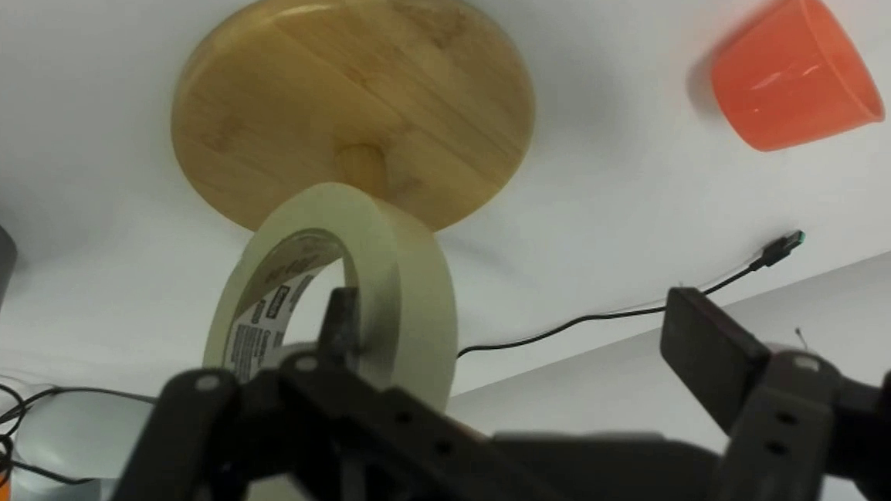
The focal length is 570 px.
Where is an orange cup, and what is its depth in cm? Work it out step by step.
Position in the image: (791, 79)
Endpoints: (722, 113), (854, 44)
Size in the image = √((854 - 722)² + (113 - 44)²) = 149 px
True size ≈ 6.2 cm
Depth = focal length × true size / size in the image = 570 × 6.2 / 149 = 23.7 cm
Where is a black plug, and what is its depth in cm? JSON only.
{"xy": [774, 251], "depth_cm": 42.9}
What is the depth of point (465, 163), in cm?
27.0
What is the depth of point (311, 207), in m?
0.206
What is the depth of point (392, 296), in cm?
16.5
